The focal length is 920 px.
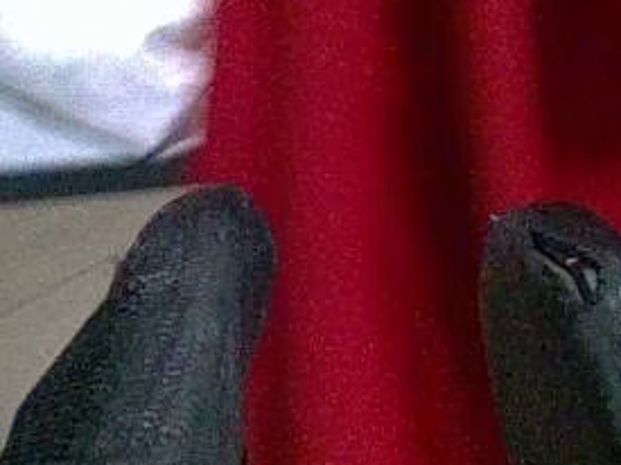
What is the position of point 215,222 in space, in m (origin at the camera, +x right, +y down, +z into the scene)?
(-0.009, -0.001, 0.085)

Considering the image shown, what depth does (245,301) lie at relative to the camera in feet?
0.266

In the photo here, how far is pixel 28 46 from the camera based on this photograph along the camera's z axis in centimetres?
32.5

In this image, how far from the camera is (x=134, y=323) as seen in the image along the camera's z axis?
0.071 metres

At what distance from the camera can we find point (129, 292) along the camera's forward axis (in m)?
0.075

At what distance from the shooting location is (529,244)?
0.084 m

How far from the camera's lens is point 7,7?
33.6 cm

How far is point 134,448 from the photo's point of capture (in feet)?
0.200

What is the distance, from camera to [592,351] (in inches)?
2.75

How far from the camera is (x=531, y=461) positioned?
0.082m
